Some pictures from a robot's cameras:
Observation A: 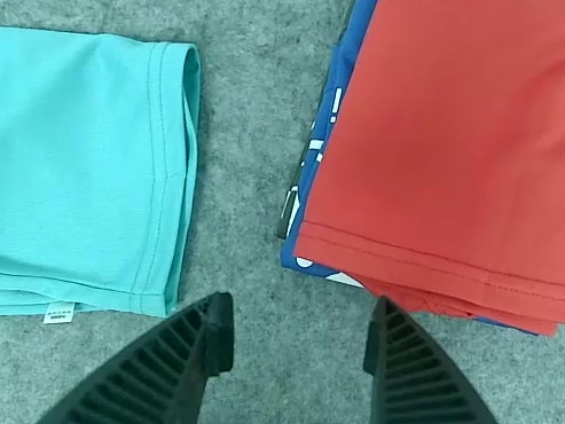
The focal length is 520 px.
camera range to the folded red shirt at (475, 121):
0.25 m
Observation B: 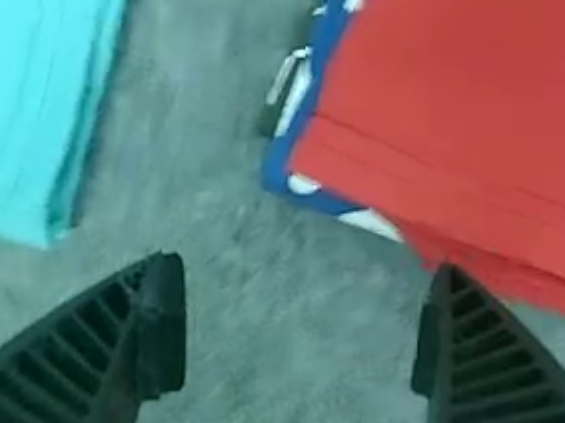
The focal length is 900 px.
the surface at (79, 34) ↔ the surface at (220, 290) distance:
0.09 m
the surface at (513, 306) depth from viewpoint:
0.30 m
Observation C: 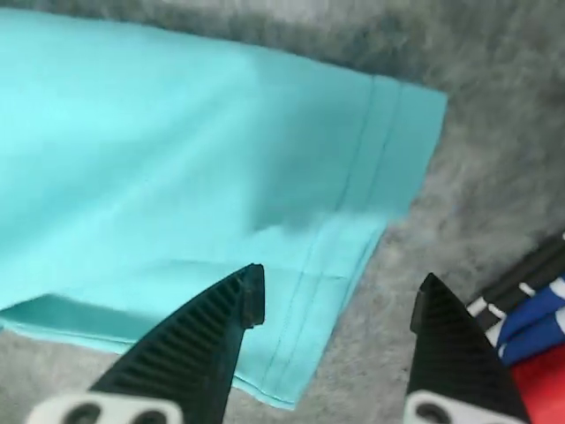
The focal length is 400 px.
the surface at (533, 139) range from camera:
0.12 m
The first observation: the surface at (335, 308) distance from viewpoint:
0.29 m
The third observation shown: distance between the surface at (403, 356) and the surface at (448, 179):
0.10 m
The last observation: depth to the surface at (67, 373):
0.21 m
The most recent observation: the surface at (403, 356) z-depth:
0.18 m
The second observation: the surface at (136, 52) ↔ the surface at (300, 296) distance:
0.09 m
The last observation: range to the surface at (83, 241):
0.13 m
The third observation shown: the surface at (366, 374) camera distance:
0.19 m
